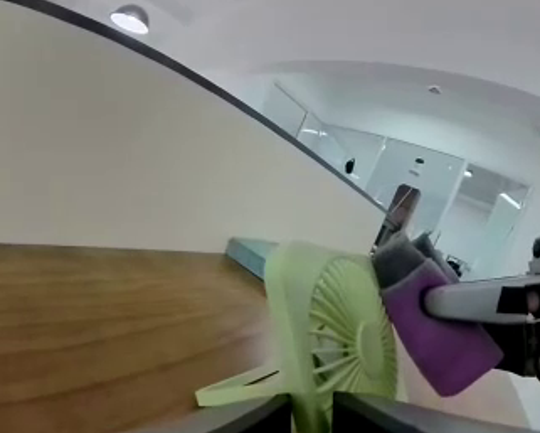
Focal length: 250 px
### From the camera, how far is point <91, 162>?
approximately 295 millimetres

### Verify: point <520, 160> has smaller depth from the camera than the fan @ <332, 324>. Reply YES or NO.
NO

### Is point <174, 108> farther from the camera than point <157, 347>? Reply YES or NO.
YES

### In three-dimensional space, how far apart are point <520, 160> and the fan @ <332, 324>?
approximately 4080 millimetres

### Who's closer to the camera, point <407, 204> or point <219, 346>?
point <219, 346>

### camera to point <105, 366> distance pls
approximately 148 millimetres

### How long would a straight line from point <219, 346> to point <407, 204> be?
approximately 1680 millimetres

